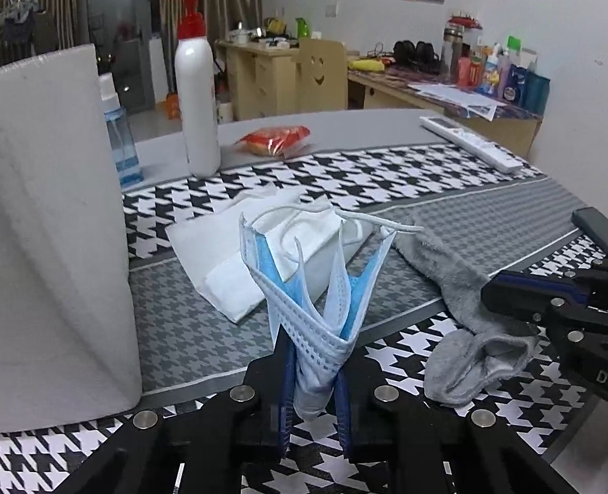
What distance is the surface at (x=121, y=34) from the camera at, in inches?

about 100.7 inches

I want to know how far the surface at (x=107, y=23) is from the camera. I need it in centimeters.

about 238.1 centimeters

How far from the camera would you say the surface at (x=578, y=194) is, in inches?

about 31.2 inches

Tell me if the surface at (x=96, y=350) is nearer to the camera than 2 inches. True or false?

false

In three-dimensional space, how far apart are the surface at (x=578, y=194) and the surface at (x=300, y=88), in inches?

about 46.7 inches

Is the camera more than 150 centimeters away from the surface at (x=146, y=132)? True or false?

true

